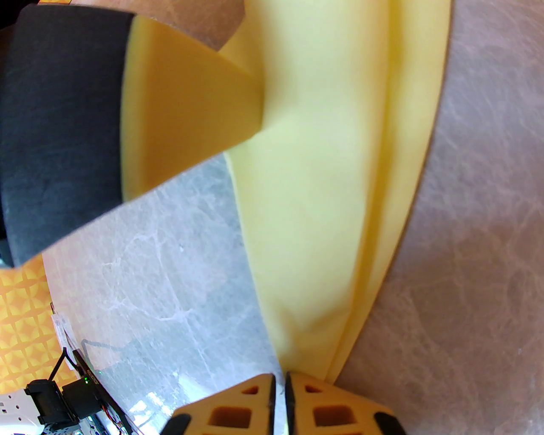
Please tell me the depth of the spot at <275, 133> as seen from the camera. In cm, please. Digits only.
7

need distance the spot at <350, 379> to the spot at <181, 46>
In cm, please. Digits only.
10

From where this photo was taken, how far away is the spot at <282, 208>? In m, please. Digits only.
0.08

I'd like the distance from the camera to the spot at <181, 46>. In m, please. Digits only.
0.04

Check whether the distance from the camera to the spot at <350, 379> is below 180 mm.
yes

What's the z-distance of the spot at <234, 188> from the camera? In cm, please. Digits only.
9

